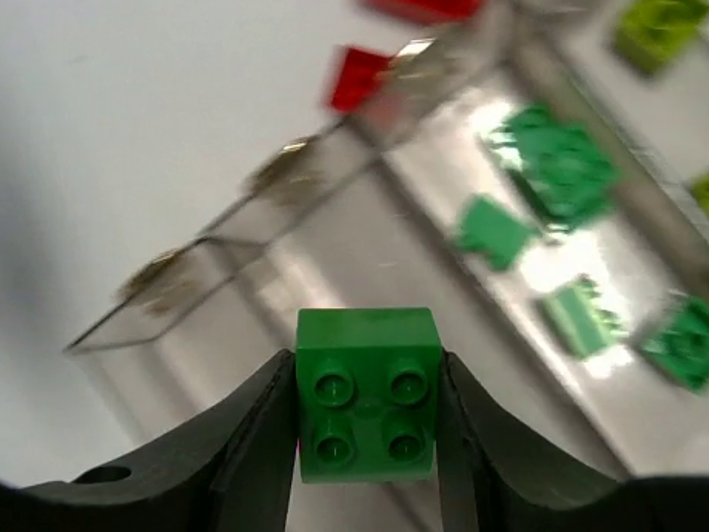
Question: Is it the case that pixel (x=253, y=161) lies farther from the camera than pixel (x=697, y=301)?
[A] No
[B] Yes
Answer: [B]

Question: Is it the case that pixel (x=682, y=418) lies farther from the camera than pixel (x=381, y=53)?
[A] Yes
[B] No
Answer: [B]

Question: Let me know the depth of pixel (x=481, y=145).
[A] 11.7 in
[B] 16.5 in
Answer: [A]

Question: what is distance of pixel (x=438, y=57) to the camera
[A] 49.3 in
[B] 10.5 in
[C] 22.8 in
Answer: [B]

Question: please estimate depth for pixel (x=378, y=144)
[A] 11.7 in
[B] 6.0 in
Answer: [A]

